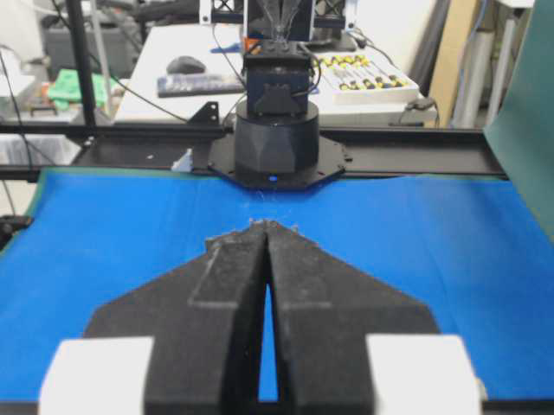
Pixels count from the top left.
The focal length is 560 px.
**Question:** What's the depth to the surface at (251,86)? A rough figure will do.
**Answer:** 0.75m.

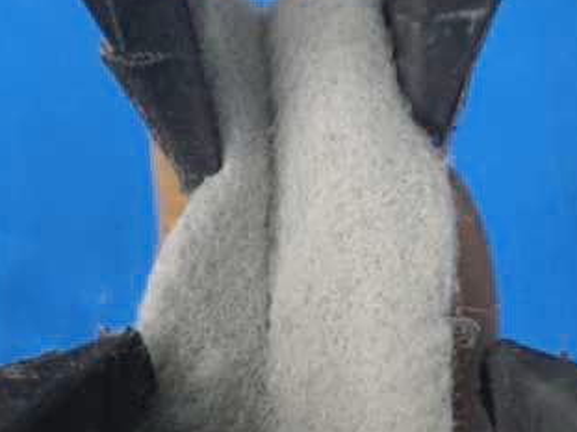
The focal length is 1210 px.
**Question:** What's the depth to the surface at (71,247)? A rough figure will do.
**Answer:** 0.34m.

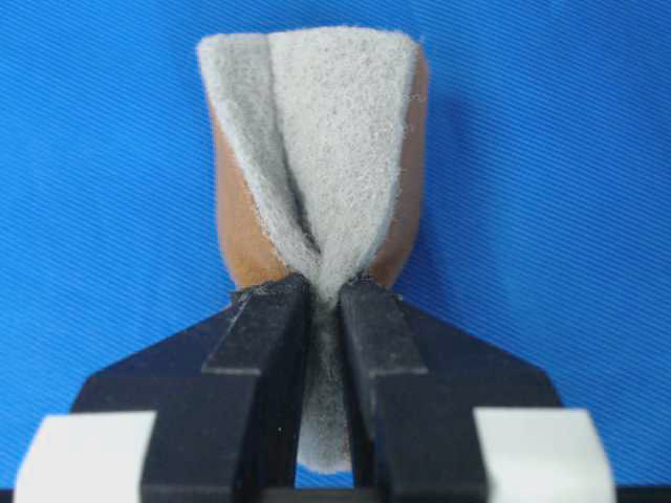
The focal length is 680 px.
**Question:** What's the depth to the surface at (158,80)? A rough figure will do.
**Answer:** 0.19m.

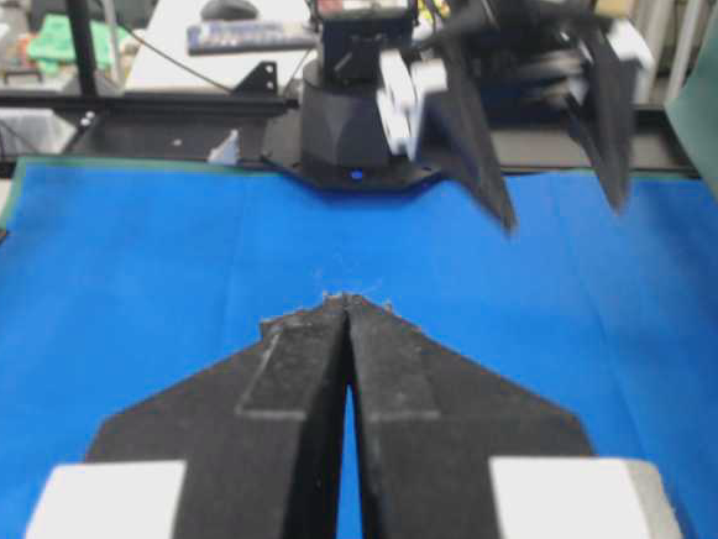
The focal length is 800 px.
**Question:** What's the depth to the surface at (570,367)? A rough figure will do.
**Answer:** 0.57m.

